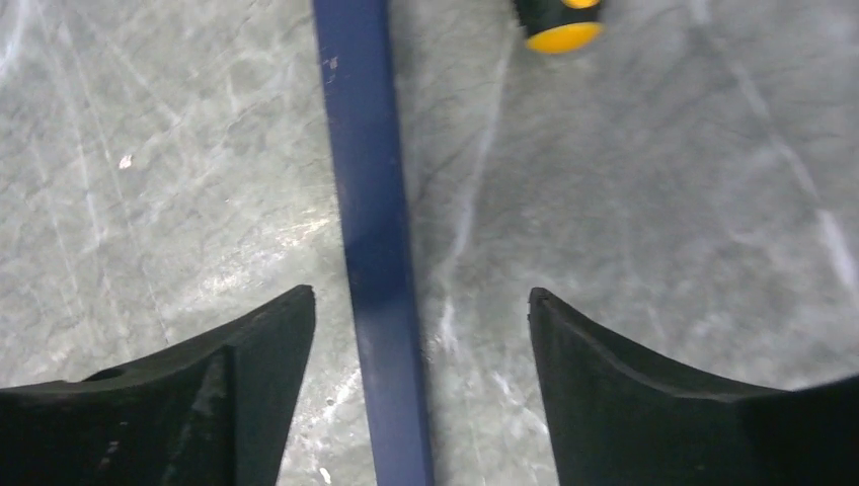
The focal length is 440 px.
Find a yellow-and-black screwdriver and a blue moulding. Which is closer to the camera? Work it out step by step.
Yellow-and-black screwdriver: at (562, 24), depth: about 12.3 cm
Blue moulding: at (353, 41), depth: about 14.8 cm
Compare the depths: 12.3 < 14.8
Answer: yellow-and-black screwdriver
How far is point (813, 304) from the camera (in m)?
0.162
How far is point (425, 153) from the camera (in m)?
0.159
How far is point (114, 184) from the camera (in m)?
0.170
